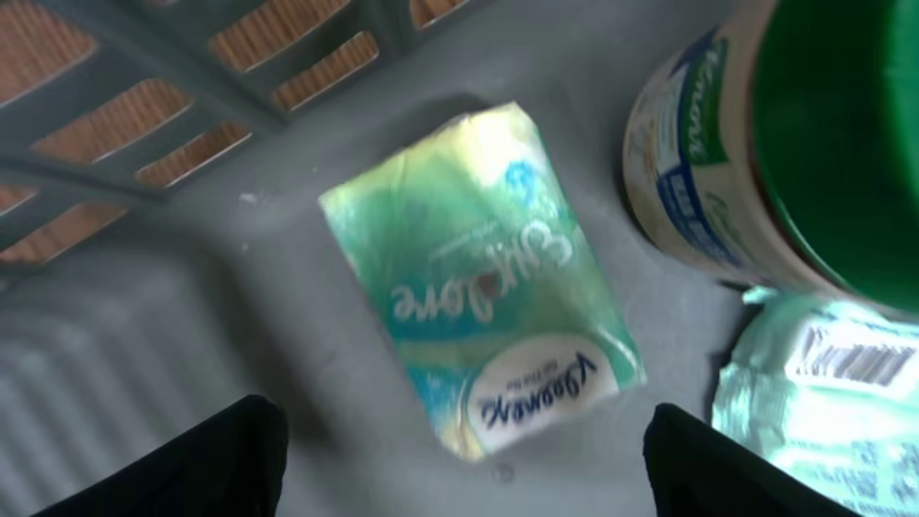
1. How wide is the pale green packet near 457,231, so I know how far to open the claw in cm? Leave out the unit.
4.9
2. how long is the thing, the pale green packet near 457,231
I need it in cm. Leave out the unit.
7.1
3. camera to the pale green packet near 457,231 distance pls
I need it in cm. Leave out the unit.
10.2
